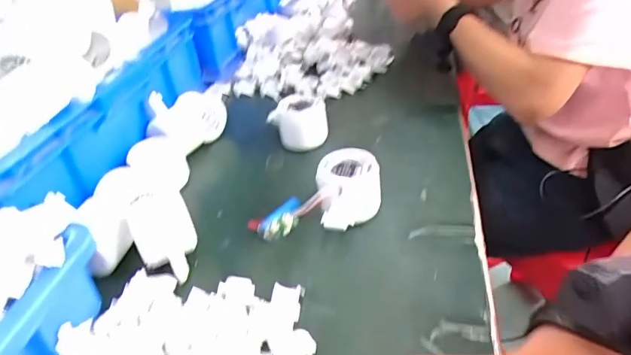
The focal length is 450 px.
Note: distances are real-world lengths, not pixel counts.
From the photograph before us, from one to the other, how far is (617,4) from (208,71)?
55.1 cm

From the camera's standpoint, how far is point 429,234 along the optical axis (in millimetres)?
413

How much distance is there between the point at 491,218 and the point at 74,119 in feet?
1.975

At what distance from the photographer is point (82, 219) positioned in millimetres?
403

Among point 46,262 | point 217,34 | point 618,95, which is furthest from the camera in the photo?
point 217,34

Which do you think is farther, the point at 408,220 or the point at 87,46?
the point at 87,46

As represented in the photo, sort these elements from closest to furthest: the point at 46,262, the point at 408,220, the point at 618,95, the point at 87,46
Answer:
the point at 46,262 < the point at 408,220 < the point at 87,46 < the point at 618,95

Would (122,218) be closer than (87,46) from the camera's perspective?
Yes

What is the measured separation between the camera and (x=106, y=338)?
341 millimetres

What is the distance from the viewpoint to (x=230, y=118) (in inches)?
26.29

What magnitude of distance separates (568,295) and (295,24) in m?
0.758

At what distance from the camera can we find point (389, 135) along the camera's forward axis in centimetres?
54.8

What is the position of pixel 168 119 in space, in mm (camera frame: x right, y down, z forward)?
(-179, -71, 550)

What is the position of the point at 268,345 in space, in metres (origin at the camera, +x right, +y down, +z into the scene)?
(-0.034, 0.122, 0.327)

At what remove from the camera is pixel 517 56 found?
0.527m

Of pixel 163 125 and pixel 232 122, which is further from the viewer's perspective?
pixel 232 122

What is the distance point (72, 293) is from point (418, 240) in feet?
0.938

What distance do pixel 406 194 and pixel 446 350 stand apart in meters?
0.181

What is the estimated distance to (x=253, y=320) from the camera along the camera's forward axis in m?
0.344

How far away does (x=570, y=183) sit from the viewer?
678mm

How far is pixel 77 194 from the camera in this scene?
445 mm

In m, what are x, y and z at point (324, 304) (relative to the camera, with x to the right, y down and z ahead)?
(0.007, 0.102, 0.360)

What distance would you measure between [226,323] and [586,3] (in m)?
0.506
